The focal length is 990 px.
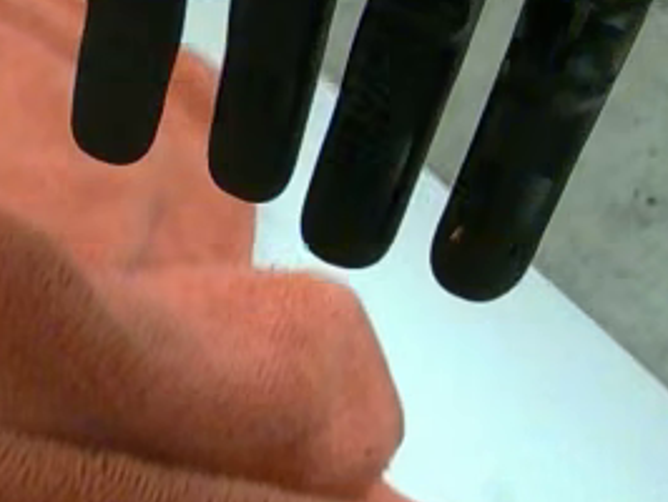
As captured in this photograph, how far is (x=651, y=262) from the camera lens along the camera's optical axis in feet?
2.19

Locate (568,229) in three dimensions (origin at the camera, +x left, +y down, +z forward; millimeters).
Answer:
(-149, -12, 689)

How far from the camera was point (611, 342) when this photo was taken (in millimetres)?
668

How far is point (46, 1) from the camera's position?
1.681 feet

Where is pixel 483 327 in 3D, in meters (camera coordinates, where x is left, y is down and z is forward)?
(-0.077, 0.042, 0.548)

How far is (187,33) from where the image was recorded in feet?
2.08

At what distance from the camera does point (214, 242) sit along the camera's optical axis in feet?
1.41

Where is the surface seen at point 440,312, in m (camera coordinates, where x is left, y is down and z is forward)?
(-0.053, 0.033, 0.529)

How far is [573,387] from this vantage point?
563mm

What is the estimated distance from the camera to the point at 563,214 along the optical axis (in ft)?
2.26

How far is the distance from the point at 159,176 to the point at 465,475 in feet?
0.62

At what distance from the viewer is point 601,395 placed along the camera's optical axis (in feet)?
1.91

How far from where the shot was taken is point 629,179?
2.199 ft
